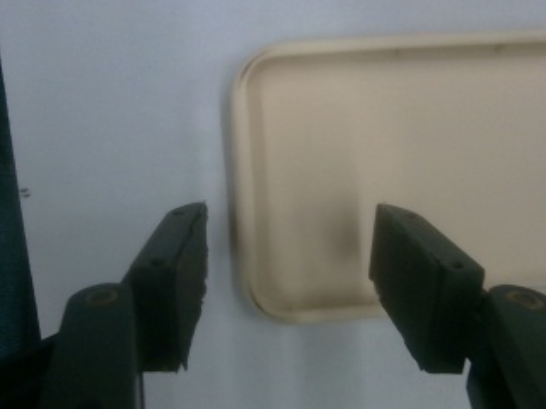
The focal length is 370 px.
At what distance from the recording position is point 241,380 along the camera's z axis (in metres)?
0.12

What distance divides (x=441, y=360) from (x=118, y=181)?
0.10 m

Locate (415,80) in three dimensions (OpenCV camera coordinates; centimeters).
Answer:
(4.4, -3.8, 11.6)

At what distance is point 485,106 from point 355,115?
4.1cm

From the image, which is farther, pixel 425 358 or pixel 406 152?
pixel 406 152

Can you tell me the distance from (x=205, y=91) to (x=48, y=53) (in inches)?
1.85

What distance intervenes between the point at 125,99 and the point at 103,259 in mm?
50

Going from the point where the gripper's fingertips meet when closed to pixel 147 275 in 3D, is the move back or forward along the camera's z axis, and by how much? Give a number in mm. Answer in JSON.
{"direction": "back", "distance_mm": 46}

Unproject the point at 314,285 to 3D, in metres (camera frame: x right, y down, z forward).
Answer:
(0.013, 0.026, 0.121)

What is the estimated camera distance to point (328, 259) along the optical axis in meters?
0.12

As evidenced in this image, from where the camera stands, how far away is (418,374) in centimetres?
12.7

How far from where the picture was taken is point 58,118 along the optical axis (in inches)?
4.24

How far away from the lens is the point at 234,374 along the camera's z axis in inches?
4.84

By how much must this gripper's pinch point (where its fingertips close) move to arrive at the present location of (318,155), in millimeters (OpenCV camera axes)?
(10, -24, 3)

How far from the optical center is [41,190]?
0.11 m

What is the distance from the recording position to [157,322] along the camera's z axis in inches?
2.66

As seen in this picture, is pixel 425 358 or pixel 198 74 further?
pixel 198 74

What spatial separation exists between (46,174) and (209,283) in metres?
0.06

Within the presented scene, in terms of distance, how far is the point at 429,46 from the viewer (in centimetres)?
11.5

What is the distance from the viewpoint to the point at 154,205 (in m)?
0.11

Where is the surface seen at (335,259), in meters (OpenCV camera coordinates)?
(0.020, 0.018, 0.121)

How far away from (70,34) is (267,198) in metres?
0.07

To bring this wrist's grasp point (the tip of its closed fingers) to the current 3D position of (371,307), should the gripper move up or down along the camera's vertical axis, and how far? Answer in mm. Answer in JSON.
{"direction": "down", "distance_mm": 25}

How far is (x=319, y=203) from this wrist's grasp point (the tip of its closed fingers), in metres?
0.01

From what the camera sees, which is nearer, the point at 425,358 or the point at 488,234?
the point at 425,358
